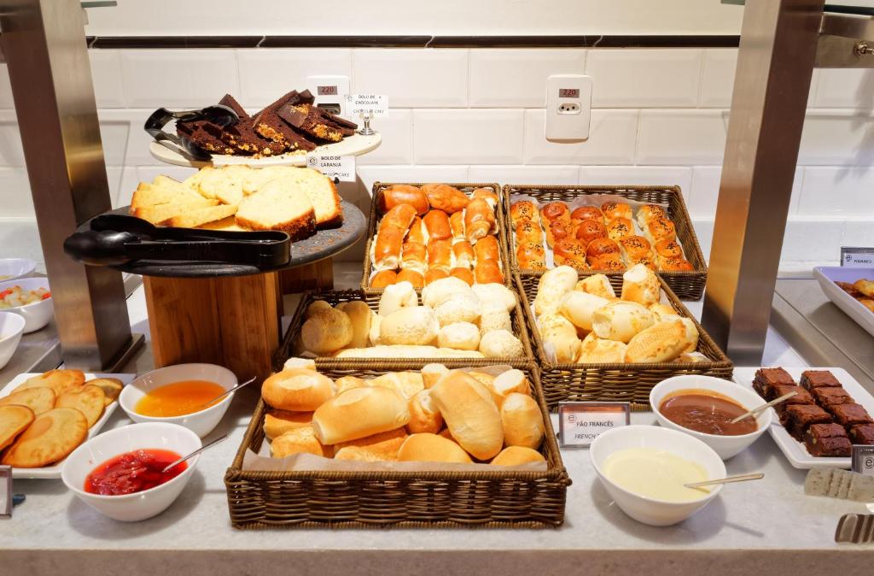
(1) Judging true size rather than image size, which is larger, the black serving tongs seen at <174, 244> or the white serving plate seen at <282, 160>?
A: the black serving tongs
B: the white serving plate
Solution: B
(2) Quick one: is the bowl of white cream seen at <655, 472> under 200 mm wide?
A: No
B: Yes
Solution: B
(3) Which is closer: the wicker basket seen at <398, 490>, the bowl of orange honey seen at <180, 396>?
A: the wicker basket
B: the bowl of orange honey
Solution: A
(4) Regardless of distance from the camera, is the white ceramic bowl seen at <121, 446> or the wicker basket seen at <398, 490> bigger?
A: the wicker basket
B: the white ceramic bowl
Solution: A
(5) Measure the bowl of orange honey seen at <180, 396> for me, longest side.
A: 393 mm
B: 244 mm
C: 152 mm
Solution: C
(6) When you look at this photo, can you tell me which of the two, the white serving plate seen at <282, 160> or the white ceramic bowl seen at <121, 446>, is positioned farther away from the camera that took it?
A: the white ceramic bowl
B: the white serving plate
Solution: B
